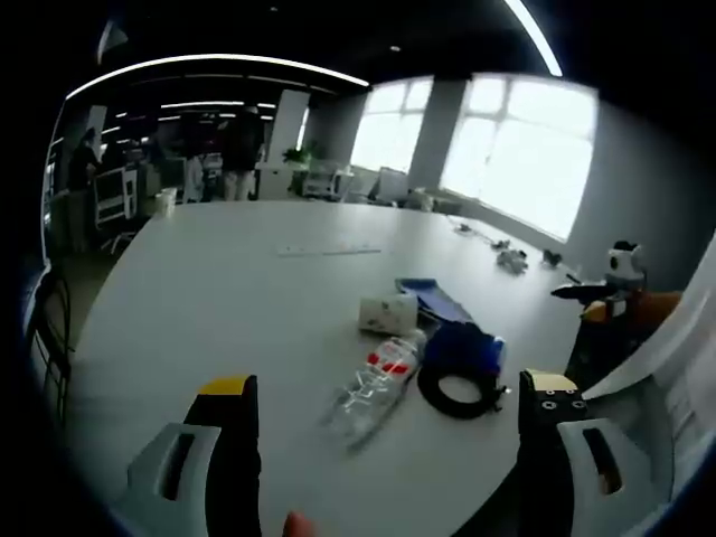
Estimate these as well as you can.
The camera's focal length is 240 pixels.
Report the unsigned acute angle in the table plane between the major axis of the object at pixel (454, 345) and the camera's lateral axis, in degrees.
13
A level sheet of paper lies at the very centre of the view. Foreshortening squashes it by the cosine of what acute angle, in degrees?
64
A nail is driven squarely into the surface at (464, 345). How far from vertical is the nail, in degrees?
51
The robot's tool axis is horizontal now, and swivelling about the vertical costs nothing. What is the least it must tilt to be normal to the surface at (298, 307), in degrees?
90
